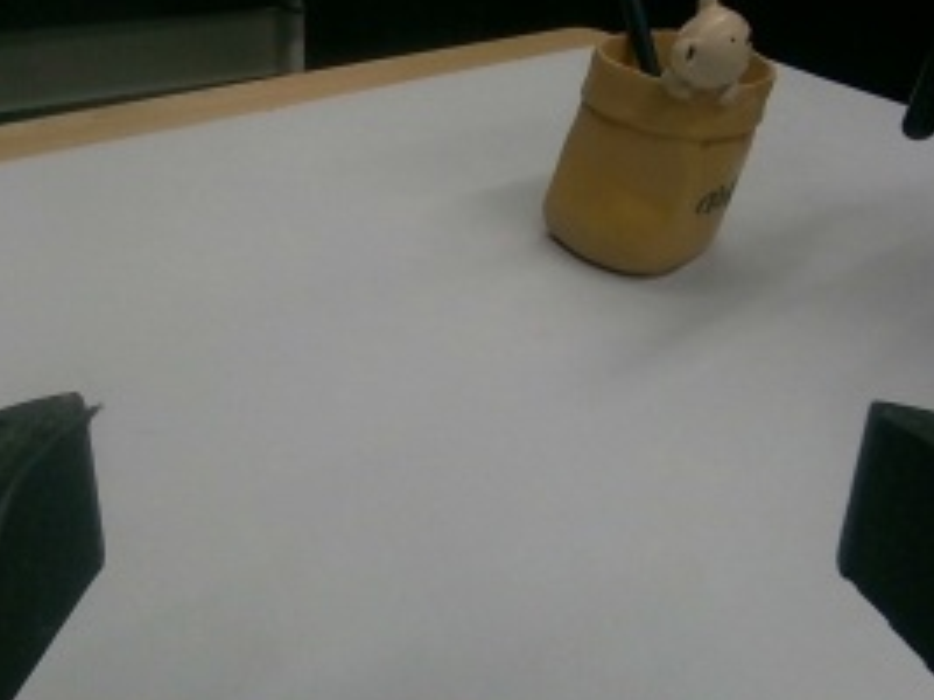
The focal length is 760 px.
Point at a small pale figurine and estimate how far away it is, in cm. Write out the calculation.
Pixel: (704, 40)
Edges: (677, 32), (744, 70)
Size in the image = sqrt((744 - 677)**2 + (70 - 32)**2) = 77 px
Real size ~ 2.7 cm
Depth = focal length * real size / size in the image = 760 * 2.7 / 77 = 26.6 cm
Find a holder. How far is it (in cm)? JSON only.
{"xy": [652, 159], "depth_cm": 29.0}
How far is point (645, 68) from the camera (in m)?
0.316
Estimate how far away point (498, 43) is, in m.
0.627
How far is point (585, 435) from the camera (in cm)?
24.5
